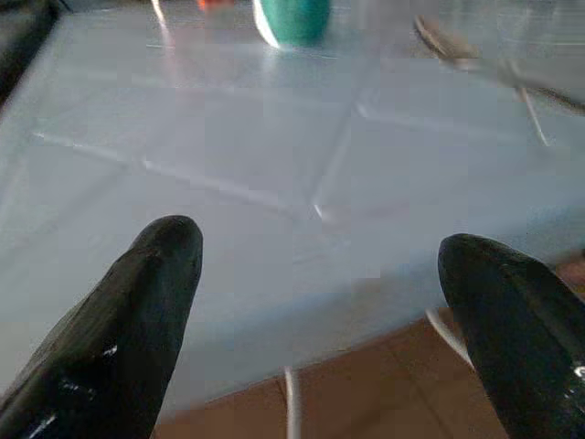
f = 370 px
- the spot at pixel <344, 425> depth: 81.0 cm
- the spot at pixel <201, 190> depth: 18.2 cm
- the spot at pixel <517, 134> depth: 20.8 cm
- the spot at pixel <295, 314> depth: 12.8 cm
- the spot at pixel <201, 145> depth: 21.8 cm
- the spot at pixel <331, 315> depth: 13.4 cm
